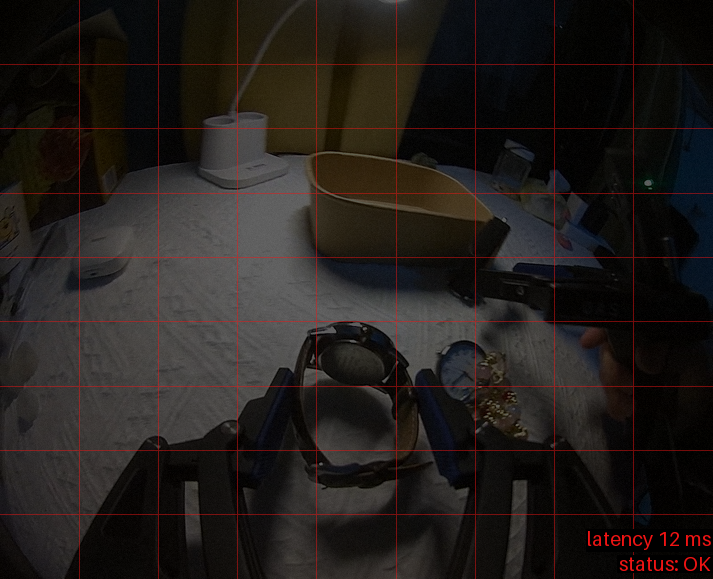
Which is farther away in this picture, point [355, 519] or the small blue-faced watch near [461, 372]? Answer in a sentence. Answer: The small blue-faced watch near [461, 372] is further away.
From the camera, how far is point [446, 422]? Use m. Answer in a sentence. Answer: Its depth is about 0.075 m.
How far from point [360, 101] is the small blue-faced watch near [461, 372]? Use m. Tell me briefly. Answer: About 0.412 m apart.
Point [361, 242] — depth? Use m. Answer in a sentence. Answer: Point [361, 242] sits about 0.197 m away.
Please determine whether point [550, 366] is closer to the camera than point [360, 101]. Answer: Yes.
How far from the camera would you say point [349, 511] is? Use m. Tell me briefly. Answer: About 0.099 m.
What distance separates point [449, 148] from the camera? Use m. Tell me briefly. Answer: Estimated at 0.700 m.
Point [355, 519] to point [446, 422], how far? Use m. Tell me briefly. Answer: Just about 0.071 m.
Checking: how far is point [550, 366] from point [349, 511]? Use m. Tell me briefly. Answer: About 0.194 m apart.
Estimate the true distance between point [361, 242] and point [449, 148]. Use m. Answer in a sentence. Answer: The distance is about 0.720 m.
